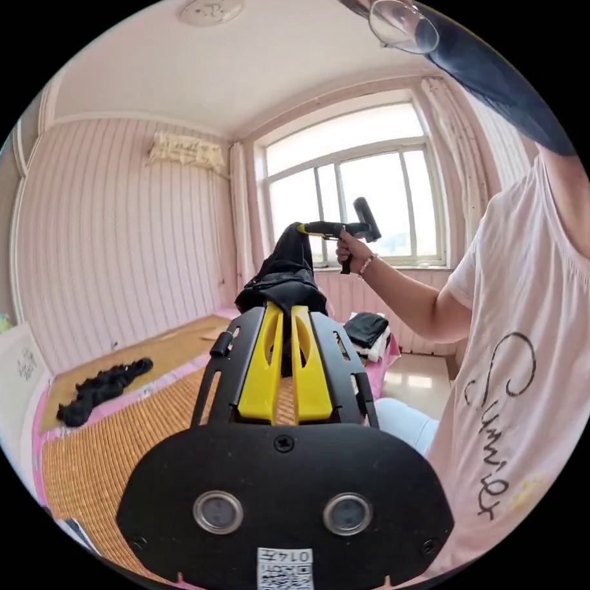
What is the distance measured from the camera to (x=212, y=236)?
2.438 metres

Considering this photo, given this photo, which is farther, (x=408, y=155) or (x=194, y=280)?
(x=194, y=280)

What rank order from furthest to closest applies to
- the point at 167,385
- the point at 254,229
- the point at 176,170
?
the point at 254,229, the point at 176,170, the point at 167,385

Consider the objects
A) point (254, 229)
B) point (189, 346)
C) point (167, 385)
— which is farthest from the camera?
point (254, 229)

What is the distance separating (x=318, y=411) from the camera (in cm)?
6.1

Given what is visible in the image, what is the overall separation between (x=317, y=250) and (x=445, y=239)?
5.468 feet

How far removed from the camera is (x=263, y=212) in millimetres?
2693

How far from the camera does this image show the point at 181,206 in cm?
198.7

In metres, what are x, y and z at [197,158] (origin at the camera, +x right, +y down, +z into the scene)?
(-1.368, -1.948, 1.943)

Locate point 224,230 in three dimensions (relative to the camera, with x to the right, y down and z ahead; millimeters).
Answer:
(-1085, -995, 2605)

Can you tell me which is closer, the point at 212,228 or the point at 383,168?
the point at 383,168

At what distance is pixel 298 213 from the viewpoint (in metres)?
2.551

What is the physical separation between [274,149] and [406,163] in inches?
81.35

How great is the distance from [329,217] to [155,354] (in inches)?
98.20

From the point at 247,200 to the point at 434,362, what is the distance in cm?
339.4

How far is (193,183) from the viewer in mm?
2087

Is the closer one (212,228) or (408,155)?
(408,155)

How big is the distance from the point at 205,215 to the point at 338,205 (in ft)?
6.066

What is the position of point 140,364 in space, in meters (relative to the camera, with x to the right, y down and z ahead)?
(-1.186, 0.524, 1.038)

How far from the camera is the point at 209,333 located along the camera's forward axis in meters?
1.658

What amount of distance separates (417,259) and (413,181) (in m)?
0.909

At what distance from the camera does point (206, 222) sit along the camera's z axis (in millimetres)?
2331

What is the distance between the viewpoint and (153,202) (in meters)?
1.660
